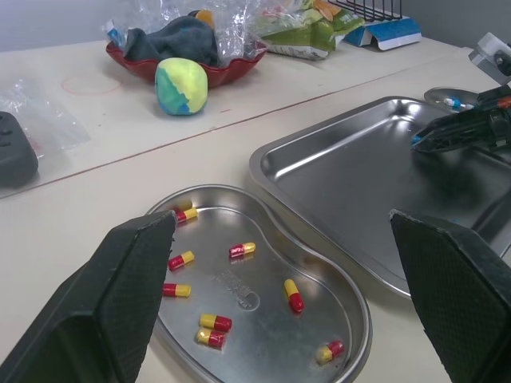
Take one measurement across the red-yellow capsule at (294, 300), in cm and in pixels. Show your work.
Real size ≈ 2.3 cm
Opposite edges: (286, 279), (300, 312)
Apparent size = sqrt((300 - 286)^2 + (312 - 279)^2) = 36 px
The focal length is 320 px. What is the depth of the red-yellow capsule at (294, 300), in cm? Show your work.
Distance = focal length * real size / apparent size = 320 * 2.3 / 36 = 20.4 cm
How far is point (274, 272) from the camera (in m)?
0.229
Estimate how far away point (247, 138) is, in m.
0.368
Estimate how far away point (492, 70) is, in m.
0.318
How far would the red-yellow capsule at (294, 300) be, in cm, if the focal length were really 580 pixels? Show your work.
Distance = focal length * real size / apparent size = 580 * 2.3 / 36 = 37.1 cm
